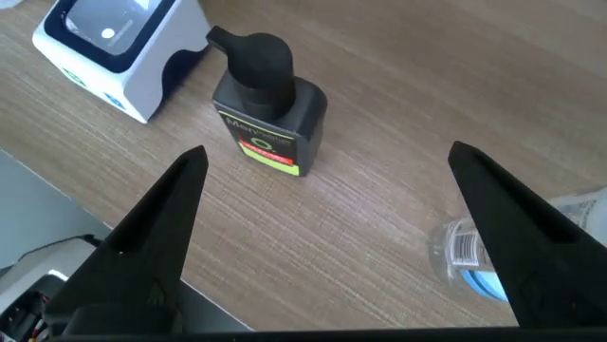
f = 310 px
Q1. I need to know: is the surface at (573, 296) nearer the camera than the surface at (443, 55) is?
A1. yes

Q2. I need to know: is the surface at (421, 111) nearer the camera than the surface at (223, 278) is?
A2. no

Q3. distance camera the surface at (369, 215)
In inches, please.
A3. 10.5

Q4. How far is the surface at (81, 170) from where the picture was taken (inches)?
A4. 10.8

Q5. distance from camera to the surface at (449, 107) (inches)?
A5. 11.6

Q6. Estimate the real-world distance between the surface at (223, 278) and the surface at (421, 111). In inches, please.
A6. 9.1

